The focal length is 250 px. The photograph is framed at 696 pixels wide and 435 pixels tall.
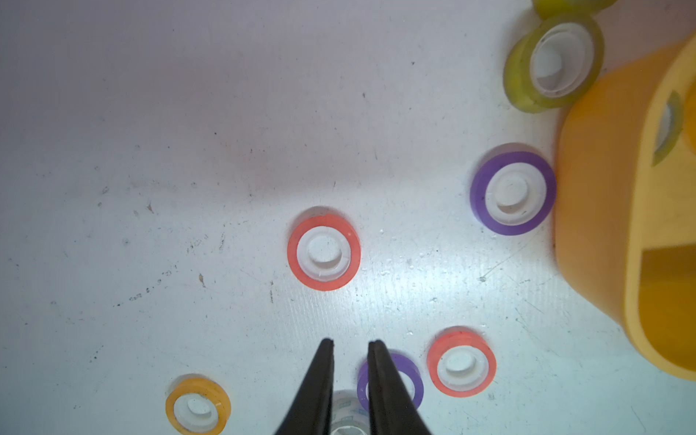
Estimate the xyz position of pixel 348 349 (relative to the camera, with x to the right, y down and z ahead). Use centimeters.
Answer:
(0.0, 10.2, 20.4)

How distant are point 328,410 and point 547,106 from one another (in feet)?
0.599

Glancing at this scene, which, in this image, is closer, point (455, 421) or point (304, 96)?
point (304, 96)

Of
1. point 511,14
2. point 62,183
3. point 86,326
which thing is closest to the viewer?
point 511,14

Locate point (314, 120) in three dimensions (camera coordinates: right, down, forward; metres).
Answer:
(-0.023, -0.062, 0.167)

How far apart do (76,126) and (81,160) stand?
23mm

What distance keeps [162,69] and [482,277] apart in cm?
26.4

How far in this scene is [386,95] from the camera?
16.2cm

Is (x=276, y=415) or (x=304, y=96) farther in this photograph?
(x=276, y=415)

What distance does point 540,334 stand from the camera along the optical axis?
0.193 metres

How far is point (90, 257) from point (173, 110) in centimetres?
13.3

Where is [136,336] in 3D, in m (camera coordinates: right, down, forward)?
(-0.179, 0.095, 0.211)

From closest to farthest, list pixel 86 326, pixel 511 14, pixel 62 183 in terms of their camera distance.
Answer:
pixel 511 14
pixel 62 183
pixel 86 326

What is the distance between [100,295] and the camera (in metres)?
0.204

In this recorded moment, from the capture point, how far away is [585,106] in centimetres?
13.9

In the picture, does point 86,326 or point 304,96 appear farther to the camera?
point 86,326

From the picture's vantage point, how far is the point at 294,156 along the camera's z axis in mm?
173

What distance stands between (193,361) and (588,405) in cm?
33.4

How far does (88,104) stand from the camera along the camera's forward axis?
0.564 feet

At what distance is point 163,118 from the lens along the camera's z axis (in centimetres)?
17.2

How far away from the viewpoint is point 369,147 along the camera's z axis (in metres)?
0.169

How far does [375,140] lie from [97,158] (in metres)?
0.202

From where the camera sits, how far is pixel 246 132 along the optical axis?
17.1cm
